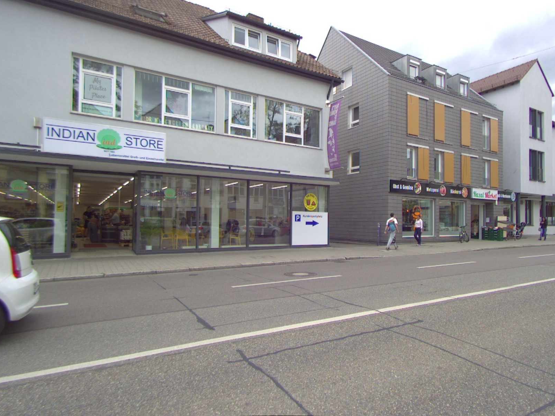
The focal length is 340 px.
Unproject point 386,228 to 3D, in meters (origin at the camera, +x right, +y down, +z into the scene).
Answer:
(5.26, 0.96, 16.36)

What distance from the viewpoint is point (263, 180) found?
55.2 feet

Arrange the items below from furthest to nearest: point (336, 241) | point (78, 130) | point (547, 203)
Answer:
point (547, 203)
point (336, 241)
point (78, 130)

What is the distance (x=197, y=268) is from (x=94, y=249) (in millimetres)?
4951

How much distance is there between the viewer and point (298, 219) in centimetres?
1609

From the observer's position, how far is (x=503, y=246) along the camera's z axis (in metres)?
17.0

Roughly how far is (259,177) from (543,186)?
26.1 meters

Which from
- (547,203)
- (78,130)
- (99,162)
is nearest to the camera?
(78,130)

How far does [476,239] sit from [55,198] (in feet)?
71.2

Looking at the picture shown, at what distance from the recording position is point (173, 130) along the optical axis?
13035 mm

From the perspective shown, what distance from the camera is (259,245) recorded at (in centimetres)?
1488

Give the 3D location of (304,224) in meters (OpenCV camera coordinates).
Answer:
(1.28, 0.78, 16.27)

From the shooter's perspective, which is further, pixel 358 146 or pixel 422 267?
pixel 358 146

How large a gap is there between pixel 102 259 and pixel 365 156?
1483cm

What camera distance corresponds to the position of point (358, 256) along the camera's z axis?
1238 cm

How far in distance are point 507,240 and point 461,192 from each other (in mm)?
3783

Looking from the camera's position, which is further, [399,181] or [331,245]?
[399,181]

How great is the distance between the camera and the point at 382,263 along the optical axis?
1041 centimetres

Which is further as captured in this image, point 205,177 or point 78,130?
point 205,177

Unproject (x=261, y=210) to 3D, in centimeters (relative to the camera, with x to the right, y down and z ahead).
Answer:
(-91, 13, 1965)

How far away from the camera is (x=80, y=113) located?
11520 mm

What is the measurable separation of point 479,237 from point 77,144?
76.0ft

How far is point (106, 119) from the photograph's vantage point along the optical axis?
11.9m
